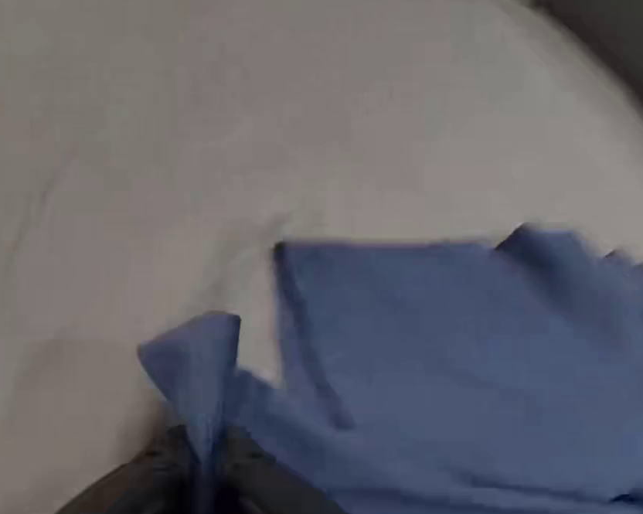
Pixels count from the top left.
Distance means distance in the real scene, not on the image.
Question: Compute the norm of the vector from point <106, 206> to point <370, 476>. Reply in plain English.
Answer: 15.5 cm

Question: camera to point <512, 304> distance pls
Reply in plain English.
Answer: 23.5 cm, roughly.

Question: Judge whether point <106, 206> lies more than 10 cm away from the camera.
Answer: yes

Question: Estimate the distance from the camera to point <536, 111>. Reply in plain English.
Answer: That's 44.1 cm.

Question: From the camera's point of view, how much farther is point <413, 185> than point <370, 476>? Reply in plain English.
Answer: By about 11.9 cm.

